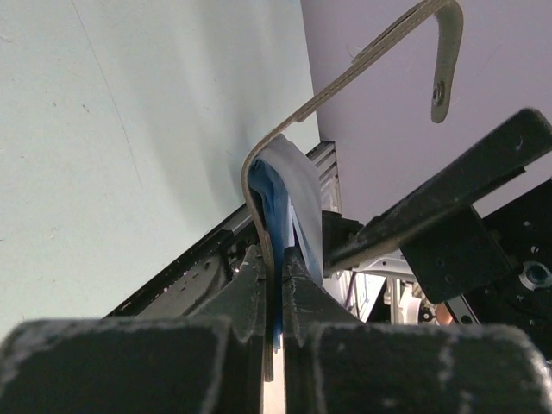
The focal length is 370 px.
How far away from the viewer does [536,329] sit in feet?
0.591

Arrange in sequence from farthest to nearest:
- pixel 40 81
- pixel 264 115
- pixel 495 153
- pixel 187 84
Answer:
pixel 264 115 → pixel 187 84 → pixel 40 81 → pixel 495 153

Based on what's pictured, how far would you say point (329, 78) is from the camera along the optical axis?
0.716m

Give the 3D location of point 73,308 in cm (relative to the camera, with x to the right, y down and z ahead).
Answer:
(-17.8, 8.9, 32.8)

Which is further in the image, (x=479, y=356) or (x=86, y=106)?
(x=86, y=106)

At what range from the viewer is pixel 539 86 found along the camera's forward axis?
0.571m

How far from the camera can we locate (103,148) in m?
0.341

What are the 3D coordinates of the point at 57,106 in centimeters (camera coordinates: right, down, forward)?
(-17.8, -8.2, 30.3)

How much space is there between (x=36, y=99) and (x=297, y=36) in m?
0.465

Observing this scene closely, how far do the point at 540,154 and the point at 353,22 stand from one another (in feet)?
1.924

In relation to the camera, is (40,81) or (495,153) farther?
(40,81)

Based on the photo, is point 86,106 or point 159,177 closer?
point 86,106

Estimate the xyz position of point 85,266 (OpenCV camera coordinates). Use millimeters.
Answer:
(-171, 54, 335)

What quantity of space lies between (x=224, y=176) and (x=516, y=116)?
1.240 ft

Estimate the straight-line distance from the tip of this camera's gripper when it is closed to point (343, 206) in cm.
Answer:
72.1

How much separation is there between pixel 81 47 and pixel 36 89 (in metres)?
0.056

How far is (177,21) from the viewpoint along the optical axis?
405 mm

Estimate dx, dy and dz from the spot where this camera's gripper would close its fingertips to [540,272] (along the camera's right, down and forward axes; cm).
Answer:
(12.9, 1.3, 2.9)

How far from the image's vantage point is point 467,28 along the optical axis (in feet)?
1.901

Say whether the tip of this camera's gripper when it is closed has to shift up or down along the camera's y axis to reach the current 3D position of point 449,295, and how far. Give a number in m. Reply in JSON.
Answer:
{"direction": "down", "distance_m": 0.029}

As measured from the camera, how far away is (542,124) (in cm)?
15.3

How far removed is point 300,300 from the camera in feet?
0.293

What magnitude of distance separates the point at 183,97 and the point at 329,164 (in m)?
0.414

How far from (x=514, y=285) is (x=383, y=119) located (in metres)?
0.573

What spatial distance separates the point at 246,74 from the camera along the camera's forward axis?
519 mm

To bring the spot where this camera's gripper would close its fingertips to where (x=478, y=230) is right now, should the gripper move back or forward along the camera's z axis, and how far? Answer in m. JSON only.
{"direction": "forward", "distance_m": 0.036}

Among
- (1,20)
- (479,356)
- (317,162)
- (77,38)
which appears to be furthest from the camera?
(317,162)
